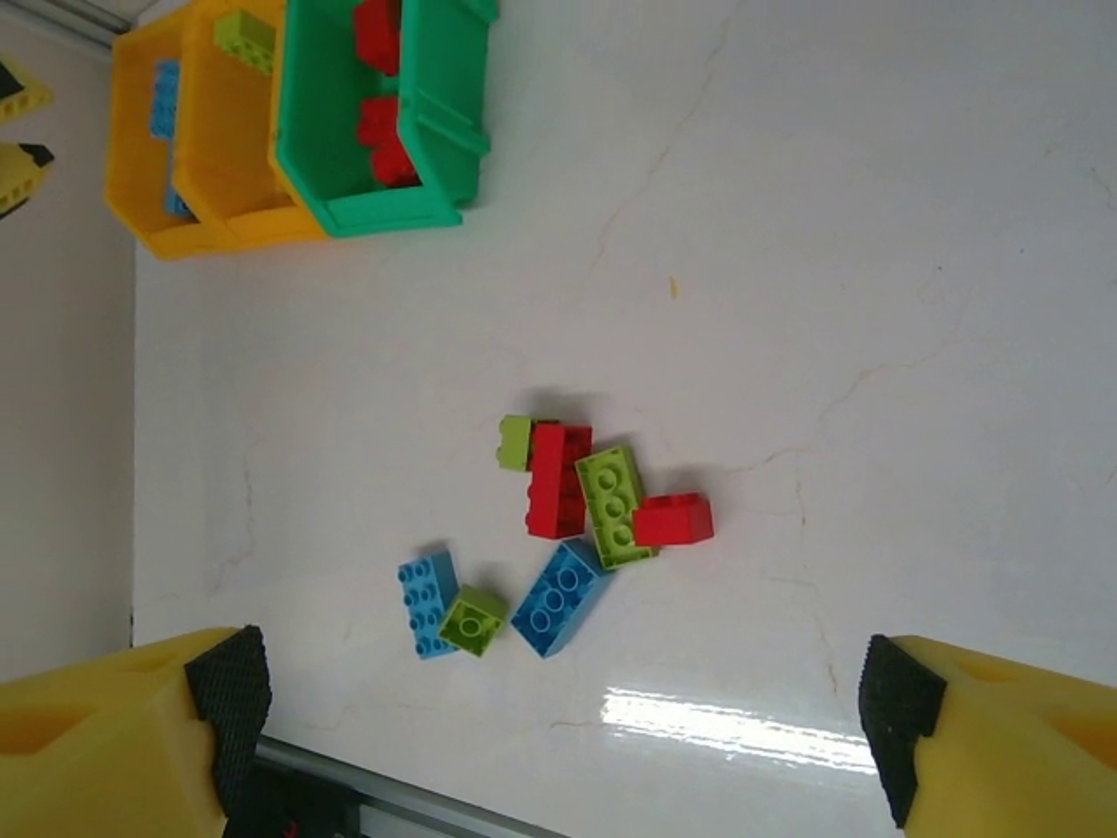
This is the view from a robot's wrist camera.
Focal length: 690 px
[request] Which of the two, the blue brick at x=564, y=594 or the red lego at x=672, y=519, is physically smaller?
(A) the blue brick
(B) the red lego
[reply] B
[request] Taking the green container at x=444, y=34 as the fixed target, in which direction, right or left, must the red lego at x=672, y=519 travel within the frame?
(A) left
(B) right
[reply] A
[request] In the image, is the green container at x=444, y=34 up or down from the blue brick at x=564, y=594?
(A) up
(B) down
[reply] A
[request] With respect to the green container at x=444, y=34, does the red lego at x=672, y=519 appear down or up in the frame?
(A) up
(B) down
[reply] B
